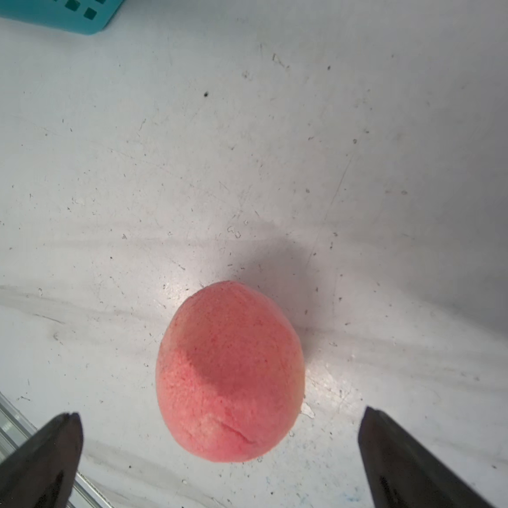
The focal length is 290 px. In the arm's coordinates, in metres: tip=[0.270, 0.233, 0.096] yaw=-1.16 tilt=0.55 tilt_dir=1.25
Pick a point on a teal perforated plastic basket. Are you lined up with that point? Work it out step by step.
Teal perforated plastic basket: pixel (84, 17)
Going straight down, the gripper lands at: (240, 399)
Error right in the image ≈ -0.109 m
Error up in the image ≈ 0.172 m
Image right, in the arm's axes = (cos(yaw), sin(yaw)) = (cos(-1.16), sin(-1.16)) = (0.399, -0.917)
Image up, in the arm's axes = (-sin(yaw), cos(yaw)) = (0.917, 0.399)
Move = error right · image right + error up · image up = -0.109 · (0.399, -0.917) + 0.172 · (0.917, 0.399) = (0.114, 0.169) m
New position = tip + move = (0.270, 0.233) + (0.114, 0.169) = (0.384, 0.402) m
Length of the move = √(0.114² + 0.169²) = 0.204 m
Lined up (within 0.02 m)? 0.204 ≥ 0.02, so no
